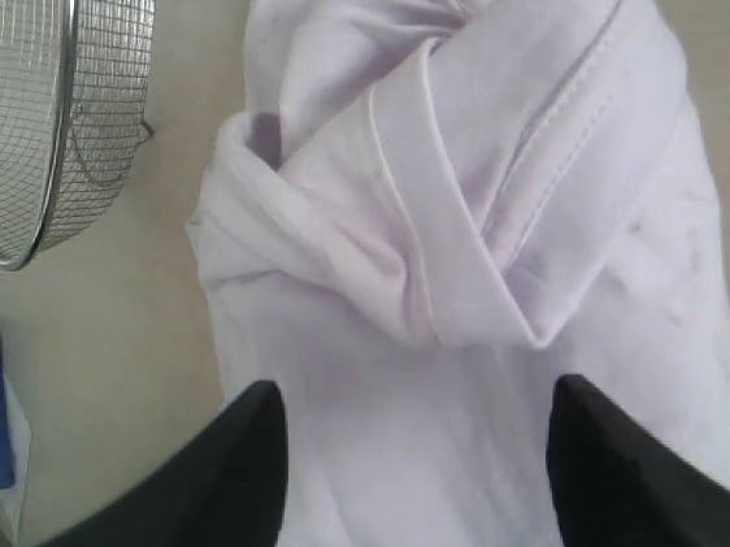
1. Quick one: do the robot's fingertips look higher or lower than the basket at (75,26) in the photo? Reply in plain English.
The robot's fingertips are lower in the photo.
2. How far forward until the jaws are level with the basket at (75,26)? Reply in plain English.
The basket lies ahead of the gripper tips, along the gripper axis, by 0.208 m.
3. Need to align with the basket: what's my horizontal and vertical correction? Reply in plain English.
In the wrist camera view, aligning the jaws with the basket takes a move of 0.149 m to the left and 0.066 m up.
